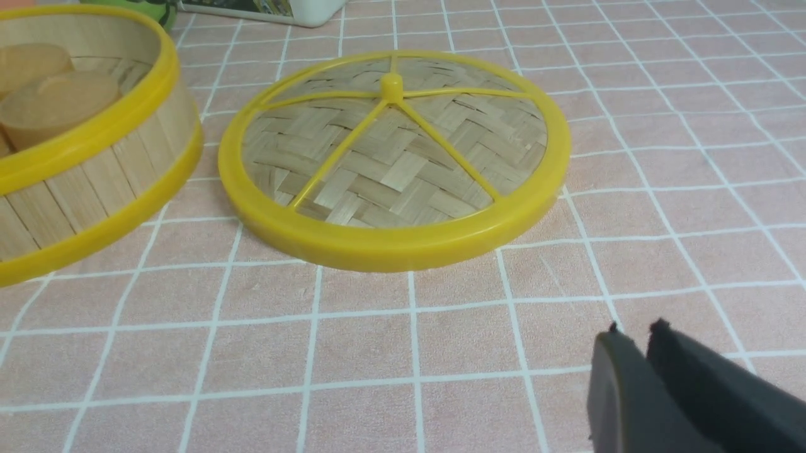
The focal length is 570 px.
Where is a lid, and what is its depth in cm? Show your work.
Location: (395, 153)
Endpoints: (222, 175), (569, 146)
Size in pixels = sqrt((569 - 222)**2 + (175 - 146)**2) = 348 px
Actual size ~ 21.4 cm
Depth = focal length * actual size / size in pixels = 570 * 21.4 / 348 = 35.1 cm
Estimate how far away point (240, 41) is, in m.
0.525
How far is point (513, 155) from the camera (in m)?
0.343
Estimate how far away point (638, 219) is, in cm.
33.2
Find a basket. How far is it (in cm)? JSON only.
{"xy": [88, 183], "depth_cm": 30.8}
